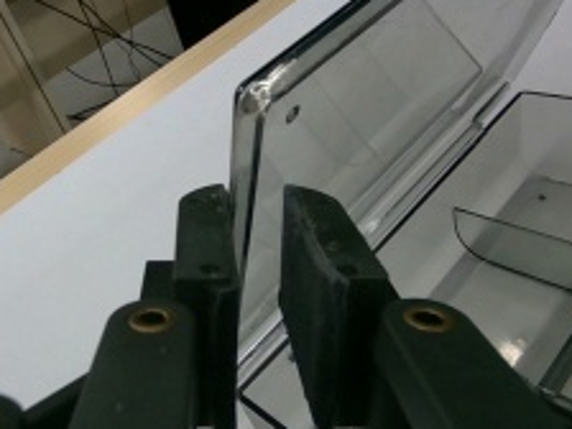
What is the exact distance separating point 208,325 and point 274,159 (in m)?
0.033

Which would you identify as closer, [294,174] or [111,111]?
[294,174]

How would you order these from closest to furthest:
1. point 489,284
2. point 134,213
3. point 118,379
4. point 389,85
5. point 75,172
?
point 118,379, point 389,85, point 489,284, point 134,213, point 75,172

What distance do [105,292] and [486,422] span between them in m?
0.259

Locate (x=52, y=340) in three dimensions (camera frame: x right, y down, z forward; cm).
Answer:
(-11.8, 6.4, 26.8)

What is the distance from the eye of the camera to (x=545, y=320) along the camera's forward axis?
0.720 feet

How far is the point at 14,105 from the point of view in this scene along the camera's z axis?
1.597 meters

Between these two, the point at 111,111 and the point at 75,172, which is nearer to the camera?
the point at 75,172

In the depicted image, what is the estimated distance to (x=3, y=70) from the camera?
1531mm

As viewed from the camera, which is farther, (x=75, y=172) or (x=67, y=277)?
(x=75, y=172)

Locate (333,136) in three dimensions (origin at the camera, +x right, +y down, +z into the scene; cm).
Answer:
(0.9, -1.6, 11.8)

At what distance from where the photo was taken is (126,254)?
1.010ft

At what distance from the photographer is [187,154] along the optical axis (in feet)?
1.234

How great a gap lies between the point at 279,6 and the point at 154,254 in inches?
15.86

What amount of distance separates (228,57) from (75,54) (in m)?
1.390

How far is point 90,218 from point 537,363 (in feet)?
0.842

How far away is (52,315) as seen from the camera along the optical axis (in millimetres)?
282

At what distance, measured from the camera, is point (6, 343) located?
27.4cm

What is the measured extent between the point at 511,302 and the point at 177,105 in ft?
0.985

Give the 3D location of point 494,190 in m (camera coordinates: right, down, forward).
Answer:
(0.093, -0.011, 0.266)

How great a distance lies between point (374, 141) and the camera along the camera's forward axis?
0.502 feet

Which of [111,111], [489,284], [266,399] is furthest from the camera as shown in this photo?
[111,111]

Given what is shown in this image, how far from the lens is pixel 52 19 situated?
157.9cm
